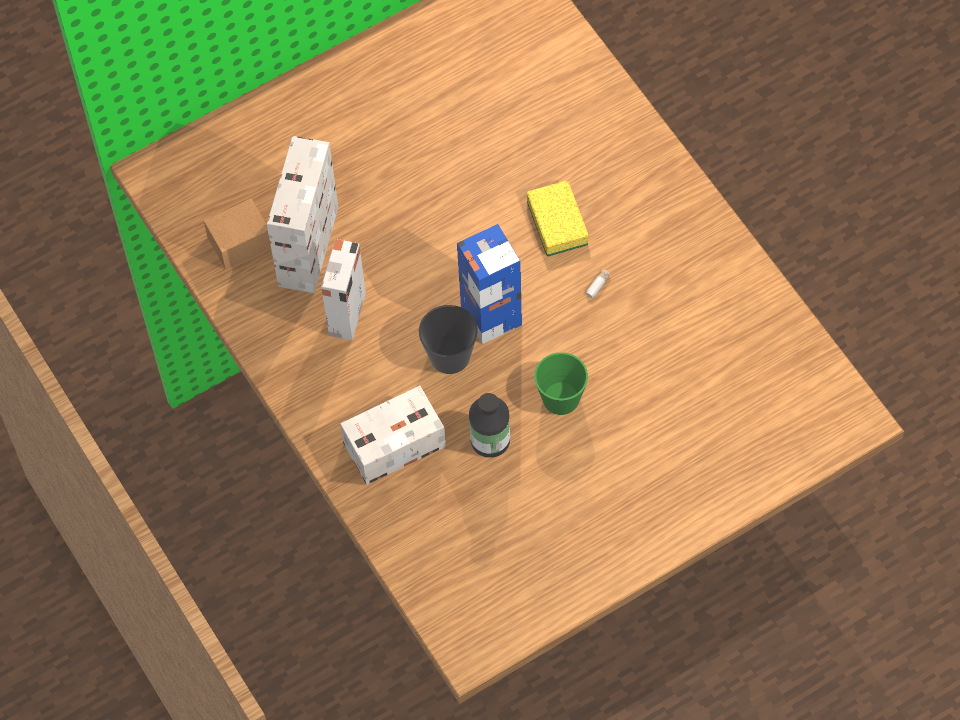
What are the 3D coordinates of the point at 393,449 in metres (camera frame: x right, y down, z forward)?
(-0.127, 0.132, 4.079)

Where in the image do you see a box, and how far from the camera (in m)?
[490, 282], 4.072 m

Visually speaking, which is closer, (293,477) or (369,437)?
(369,437)

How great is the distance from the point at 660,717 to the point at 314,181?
129.0 cm

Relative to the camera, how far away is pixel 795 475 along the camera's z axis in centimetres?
412.1

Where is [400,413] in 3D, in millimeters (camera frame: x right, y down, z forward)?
(-118, 79, 4105)

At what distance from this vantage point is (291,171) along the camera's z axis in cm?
414.7

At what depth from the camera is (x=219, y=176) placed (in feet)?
14.359

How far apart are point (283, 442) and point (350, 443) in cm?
105.7

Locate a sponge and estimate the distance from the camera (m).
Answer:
[557, 218], 4.290 m

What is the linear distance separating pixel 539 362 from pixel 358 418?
0.925 ft

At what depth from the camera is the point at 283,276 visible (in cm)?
425.0

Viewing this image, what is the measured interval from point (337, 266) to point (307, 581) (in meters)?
1.048

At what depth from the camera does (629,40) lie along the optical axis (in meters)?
5.513

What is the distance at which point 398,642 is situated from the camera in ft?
16.250

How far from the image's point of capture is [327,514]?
5.068m

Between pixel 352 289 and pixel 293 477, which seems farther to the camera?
pixel 293 477

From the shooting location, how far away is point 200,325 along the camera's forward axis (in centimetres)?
497.5
